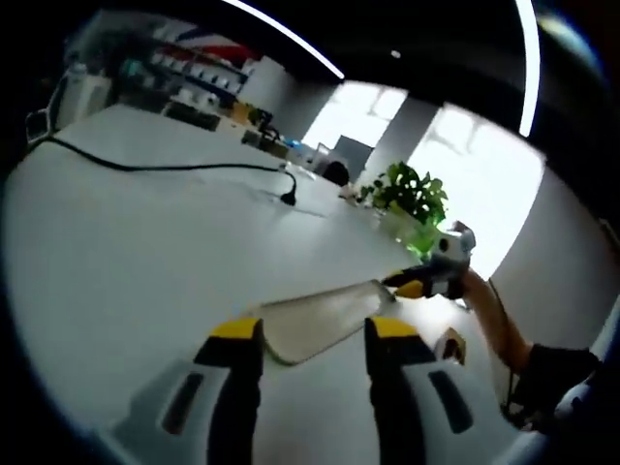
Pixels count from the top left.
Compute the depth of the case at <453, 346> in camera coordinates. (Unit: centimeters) 21.2 centimeters
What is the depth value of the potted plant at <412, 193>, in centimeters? 87.1 centimeters
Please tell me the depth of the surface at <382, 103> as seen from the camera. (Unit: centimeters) 287.0 centimeters
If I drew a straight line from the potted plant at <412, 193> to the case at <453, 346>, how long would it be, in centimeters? 78.6 centimeters
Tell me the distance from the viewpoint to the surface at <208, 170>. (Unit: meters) 0.337 meters
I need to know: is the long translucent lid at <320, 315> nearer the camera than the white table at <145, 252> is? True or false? false
